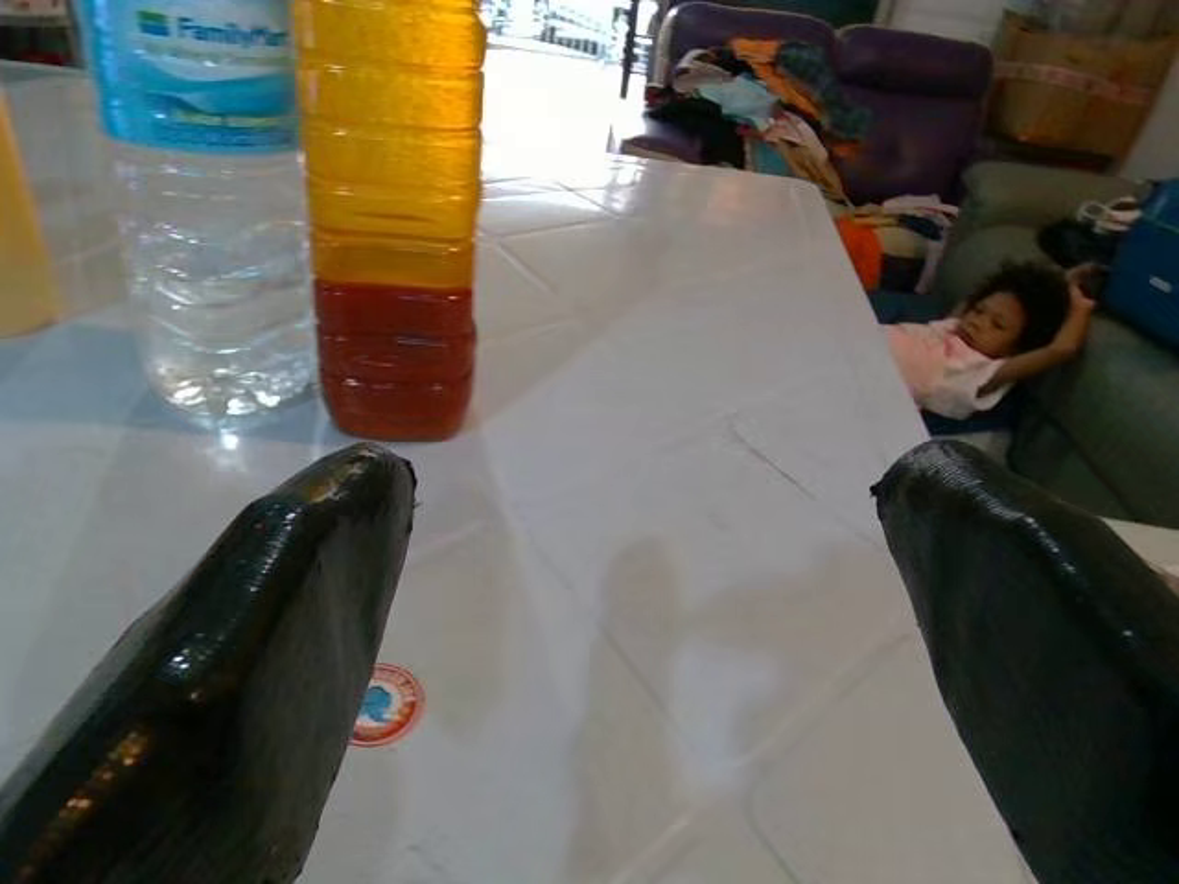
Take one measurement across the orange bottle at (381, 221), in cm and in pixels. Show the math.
Actual size ~ 5.1 cm
Edges: (310, 221), (474, 221)
Apparent size = 474 - 310 = 164 px
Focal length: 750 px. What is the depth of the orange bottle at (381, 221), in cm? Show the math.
Distance from the camera = focal length * actual size / apparent size = 750 * 5.1 / 164 = 23.3 cm
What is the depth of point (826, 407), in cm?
34.8
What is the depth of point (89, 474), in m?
0.240
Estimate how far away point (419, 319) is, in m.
0.253
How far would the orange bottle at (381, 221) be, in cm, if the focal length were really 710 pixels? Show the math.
Distance from the camera = focal length * actual size / apparent size = 710 * 5.1 / 164 = 22.1 cm
